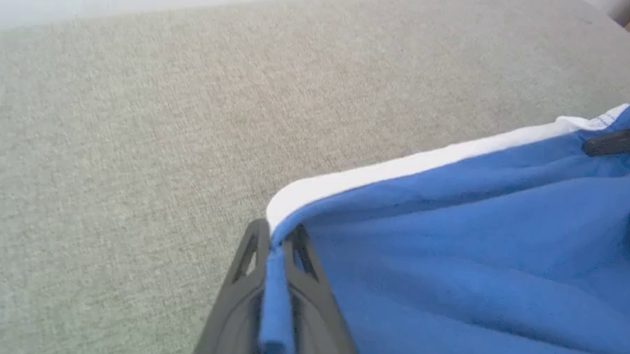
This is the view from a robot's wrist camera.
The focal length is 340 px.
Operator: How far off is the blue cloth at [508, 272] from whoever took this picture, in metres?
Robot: Approximately 0.160 metres.
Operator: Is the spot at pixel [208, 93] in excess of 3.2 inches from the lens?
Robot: Yes.
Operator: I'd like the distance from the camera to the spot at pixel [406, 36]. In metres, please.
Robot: Its depth is about 0.283 metres.
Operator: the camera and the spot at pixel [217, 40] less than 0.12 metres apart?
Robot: No.
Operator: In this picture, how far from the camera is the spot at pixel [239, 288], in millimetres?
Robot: 75 millimetres.
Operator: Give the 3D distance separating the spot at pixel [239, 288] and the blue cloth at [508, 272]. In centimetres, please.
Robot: Just about 13.7 centimetres.
